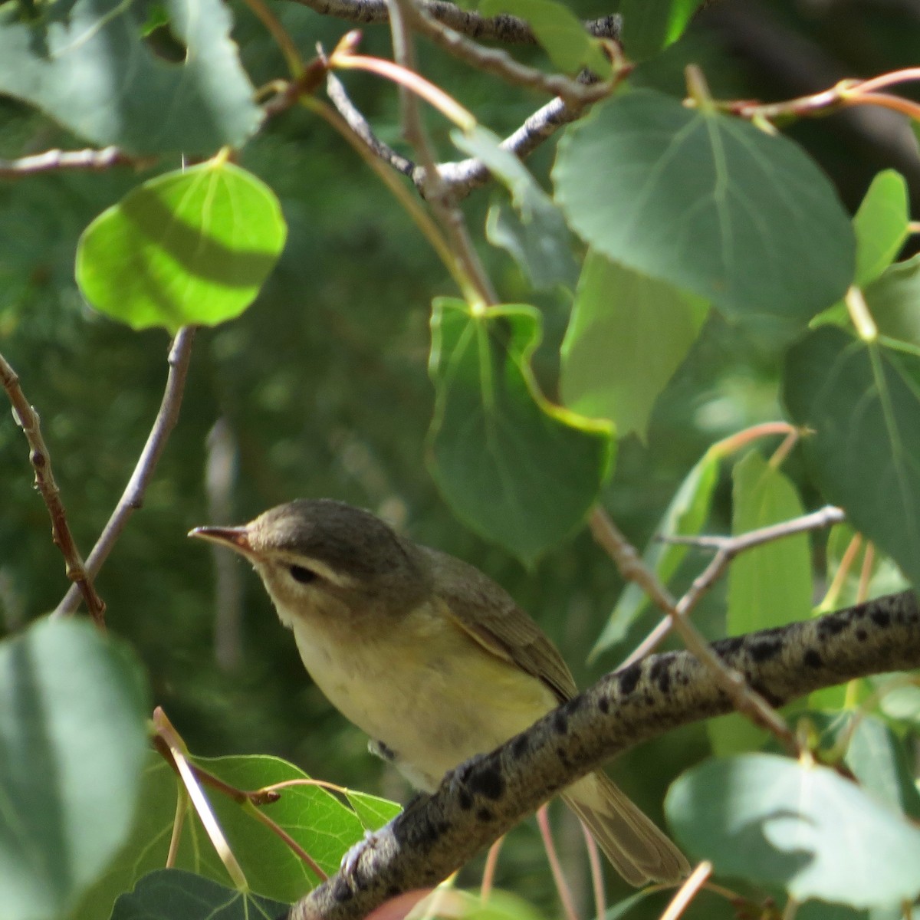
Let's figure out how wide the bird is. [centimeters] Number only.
4.3
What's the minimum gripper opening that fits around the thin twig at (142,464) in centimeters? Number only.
0.3
